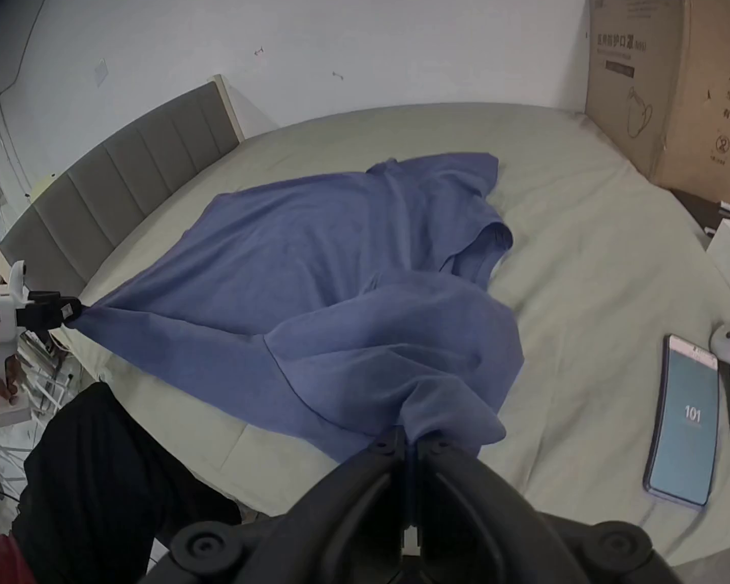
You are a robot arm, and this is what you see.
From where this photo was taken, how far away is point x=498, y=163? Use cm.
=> About 41.3 cm from the camera.
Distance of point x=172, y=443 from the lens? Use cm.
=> Approximately 21.7 cm.
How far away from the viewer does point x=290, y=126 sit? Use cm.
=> Around 111.2 cm.
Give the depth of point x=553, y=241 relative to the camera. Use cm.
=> It's 28.8 cm away.
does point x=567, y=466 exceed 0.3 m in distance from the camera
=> No.
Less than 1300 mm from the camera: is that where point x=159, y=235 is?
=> Yes.
